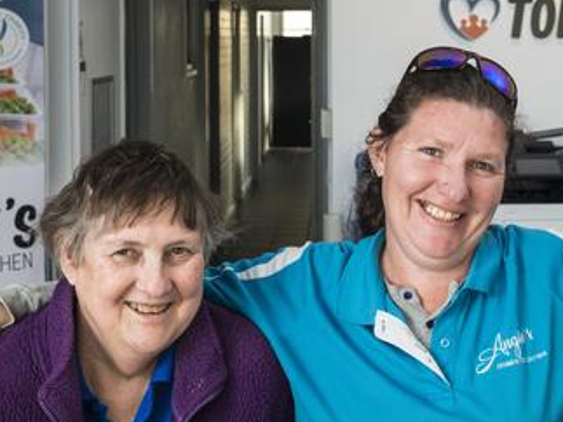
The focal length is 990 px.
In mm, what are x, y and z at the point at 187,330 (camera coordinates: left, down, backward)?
(158, 201, -1699)

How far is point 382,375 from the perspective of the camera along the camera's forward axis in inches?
66.3

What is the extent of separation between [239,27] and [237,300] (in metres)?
10.5

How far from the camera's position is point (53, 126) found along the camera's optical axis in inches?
194

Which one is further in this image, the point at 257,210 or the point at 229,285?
the point at 257,210

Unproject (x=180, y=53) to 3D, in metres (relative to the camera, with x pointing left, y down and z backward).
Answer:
(0.85, -1.33, -8.35)

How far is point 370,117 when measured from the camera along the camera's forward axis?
4.86m

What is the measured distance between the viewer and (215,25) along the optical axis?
384 inches

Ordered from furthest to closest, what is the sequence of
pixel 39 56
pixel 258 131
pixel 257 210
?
1. pixel 258 131
2. pixel 257 210
3. pixel 39 56

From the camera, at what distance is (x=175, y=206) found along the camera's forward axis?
5.23 feet

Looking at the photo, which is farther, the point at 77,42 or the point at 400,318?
the point at 77,42

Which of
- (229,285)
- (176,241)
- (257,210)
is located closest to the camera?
(176,241)

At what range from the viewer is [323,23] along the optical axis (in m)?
8.87

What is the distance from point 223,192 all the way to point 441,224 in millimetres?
8572

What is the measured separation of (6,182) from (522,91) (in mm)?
2485

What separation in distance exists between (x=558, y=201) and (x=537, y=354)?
2812 millimetres

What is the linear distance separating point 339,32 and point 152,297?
11.1 ft

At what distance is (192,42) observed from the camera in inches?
357

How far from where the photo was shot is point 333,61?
15.7 ft

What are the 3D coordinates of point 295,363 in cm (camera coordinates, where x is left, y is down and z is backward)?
(-3, 27, -175)

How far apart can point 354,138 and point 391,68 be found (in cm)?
39

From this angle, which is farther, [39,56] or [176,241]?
[39,56]

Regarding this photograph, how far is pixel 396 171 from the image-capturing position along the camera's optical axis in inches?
70.2
